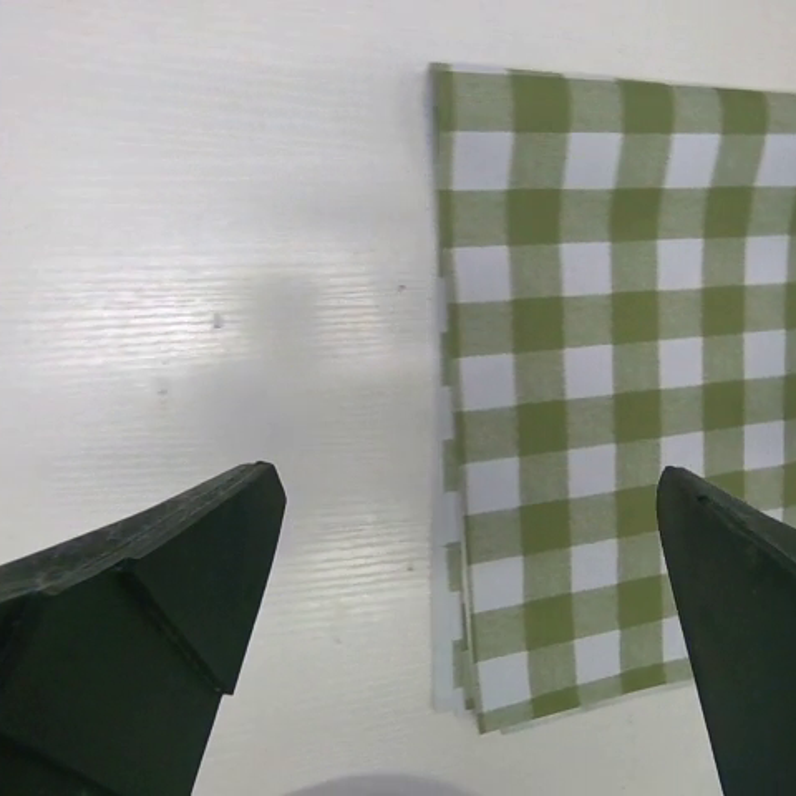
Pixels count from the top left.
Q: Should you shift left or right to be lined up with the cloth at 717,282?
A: Right for the cloth at 717,282.
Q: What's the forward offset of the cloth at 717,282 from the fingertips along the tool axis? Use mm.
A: Approximately 165 millimetres.
